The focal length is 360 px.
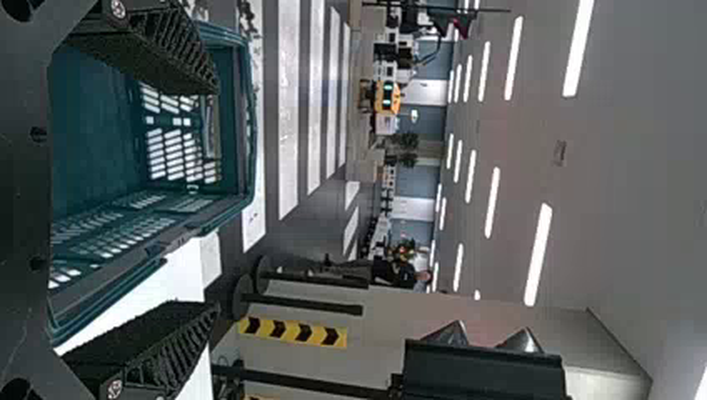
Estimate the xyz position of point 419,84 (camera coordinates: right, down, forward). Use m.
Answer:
(2.097, -3.655, 11.534)

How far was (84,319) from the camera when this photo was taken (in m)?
0.225

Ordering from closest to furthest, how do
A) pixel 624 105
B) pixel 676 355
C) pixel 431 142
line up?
pixel 676 355 → pixel 624 105 → pixel 431 142

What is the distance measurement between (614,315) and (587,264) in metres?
0.536

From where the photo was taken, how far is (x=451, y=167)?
11162 mm

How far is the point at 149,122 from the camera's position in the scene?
18.07 inches

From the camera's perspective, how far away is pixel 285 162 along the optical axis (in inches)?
131.43

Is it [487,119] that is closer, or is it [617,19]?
[617,19]

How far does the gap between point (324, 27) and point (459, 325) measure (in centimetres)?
366.8

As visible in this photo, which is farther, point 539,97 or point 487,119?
point 487,119

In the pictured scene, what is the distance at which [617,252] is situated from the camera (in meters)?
2.665

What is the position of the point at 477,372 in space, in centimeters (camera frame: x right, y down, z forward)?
(56.7, 79.8, 164.3)

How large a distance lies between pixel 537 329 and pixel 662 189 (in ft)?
4.143

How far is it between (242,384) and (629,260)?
290.4 cm

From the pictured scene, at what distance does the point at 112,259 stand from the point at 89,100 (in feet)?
0.701

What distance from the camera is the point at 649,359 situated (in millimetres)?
2239

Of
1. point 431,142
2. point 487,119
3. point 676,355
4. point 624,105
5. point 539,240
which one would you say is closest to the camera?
point 676,355

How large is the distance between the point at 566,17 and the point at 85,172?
191.68 inches

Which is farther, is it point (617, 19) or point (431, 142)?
point (431, 142)

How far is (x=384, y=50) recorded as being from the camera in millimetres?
8597

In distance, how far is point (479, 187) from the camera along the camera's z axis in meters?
7.389

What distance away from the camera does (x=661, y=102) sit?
234.8 centimetres

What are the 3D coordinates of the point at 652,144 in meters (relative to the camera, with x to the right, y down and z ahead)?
(2.001, -0.364, 2.395)
